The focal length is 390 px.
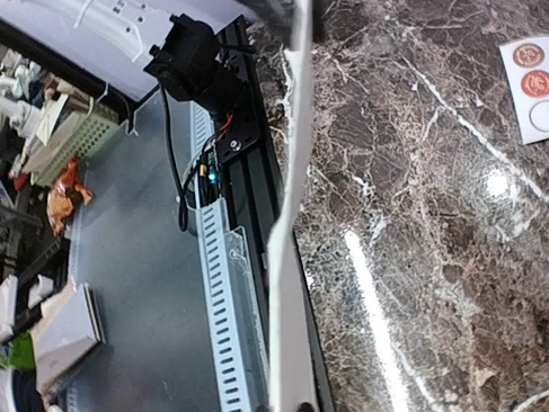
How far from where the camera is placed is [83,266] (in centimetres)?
64.0

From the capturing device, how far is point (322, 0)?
20.10 inches

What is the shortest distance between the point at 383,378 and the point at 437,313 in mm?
68

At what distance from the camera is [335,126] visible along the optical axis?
0.405 metres

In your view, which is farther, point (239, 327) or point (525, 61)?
point (239, 327)

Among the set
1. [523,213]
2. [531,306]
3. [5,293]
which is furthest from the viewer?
[5,293]

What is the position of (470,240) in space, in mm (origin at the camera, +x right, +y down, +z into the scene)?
(155, 26, 278)

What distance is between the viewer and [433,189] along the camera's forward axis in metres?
0.314

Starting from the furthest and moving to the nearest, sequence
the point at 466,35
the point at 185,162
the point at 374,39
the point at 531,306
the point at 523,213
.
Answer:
the point at 185,162 > the point at 374,39 > the point at 466,35 > the point at 523,213 > the point at 531,306

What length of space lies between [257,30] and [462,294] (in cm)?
49.8

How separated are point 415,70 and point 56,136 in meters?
0.679

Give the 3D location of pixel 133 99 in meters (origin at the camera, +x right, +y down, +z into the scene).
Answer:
(-0.287, -0.219, 0.735)

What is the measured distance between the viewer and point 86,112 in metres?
0.706

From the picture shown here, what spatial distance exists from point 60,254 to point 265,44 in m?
0.565

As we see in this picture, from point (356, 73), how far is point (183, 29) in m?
0.206

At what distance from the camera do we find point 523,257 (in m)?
0.247

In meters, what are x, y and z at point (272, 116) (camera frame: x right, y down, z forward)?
(-0.003, -0.112, 0.475)

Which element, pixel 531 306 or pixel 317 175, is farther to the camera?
pixel 317 175

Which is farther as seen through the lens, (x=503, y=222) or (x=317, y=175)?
(x=317, y=175)

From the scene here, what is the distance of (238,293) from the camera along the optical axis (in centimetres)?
39.8

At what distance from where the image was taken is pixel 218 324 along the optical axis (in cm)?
39.9

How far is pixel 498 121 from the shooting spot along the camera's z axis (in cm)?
29.6

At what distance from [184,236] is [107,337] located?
0.210 m
